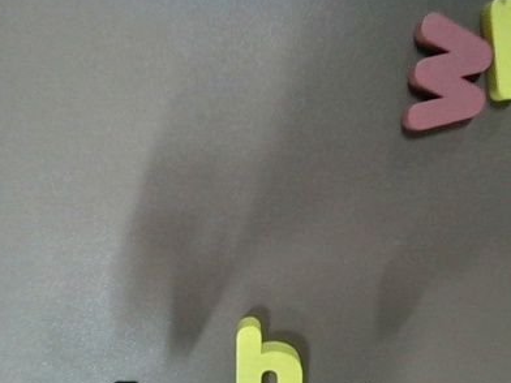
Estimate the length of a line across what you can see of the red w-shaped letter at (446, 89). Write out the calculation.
Real span ≈ 3.1 cm
Opposite edges: (441, 125), (456, 26)
Apparent span = √((456 − 441)² + (125 − 26)²) = 100 px
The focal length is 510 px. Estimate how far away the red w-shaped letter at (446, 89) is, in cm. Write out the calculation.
Depth = focal length × real span ÷ apparent span = 510 × 3.1 ÷ 100 = 15.8 cm
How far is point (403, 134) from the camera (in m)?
0.171
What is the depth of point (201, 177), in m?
0.171
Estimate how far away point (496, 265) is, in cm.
17.9
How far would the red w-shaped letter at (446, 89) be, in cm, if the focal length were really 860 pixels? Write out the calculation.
Depth = focal length × real span ÷ apparent span = 860 × 3.1 ÷ 100 = 26.7 cm
